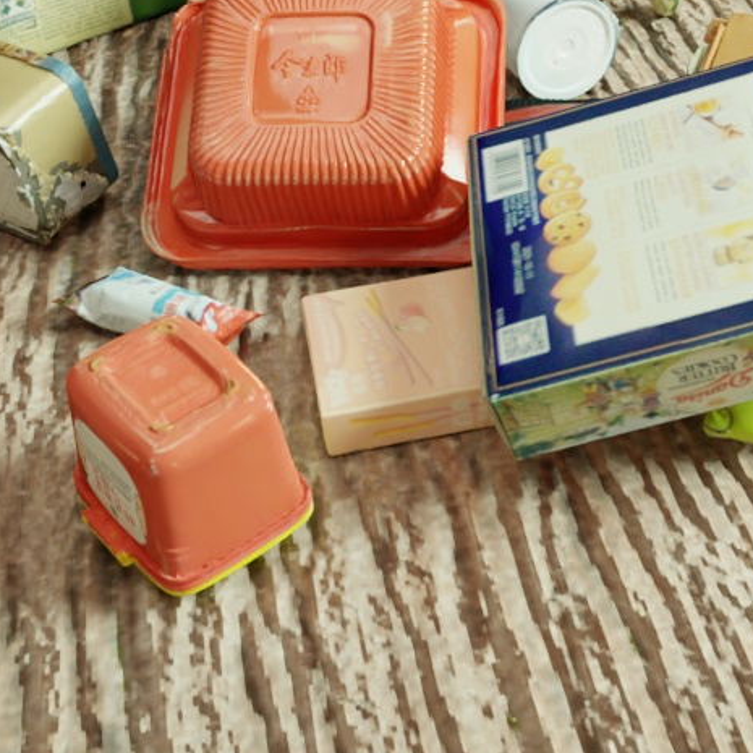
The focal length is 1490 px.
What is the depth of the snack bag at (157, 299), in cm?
71.7
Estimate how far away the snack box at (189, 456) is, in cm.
60.4
